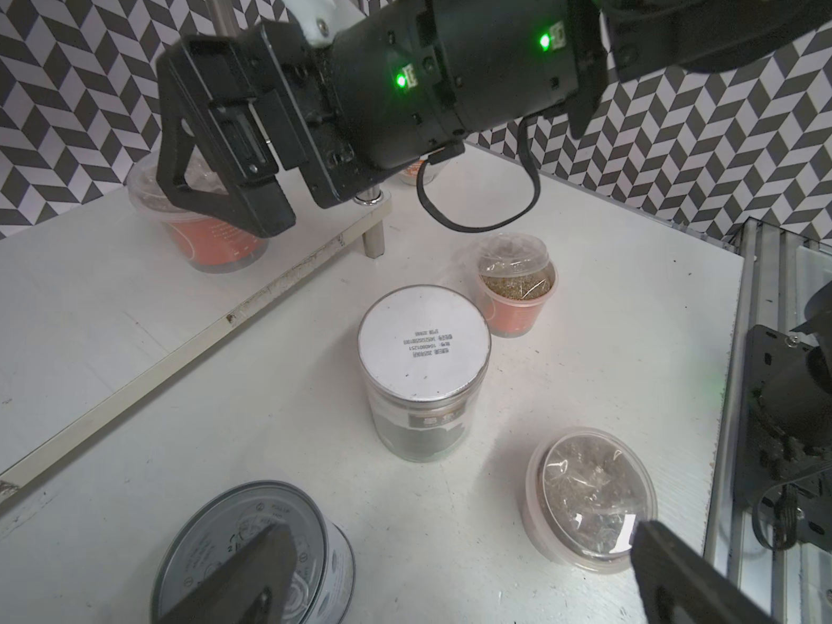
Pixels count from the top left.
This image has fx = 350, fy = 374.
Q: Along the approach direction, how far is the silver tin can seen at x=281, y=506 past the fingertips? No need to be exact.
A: Something like 58 millimeters.
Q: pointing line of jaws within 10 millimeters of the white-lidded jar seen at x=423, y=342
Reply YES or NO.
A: NO
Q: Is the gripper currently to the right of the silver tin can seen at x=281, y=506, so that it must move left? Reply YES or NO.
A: YES
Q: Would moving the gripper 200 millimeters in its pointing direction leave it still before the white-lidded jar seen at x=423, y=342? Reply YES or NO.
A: NO
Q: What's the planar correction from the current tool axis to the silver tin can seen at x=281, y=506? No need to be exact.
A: The gripper should go 82 millimeters to the left and 68 millimeters down.
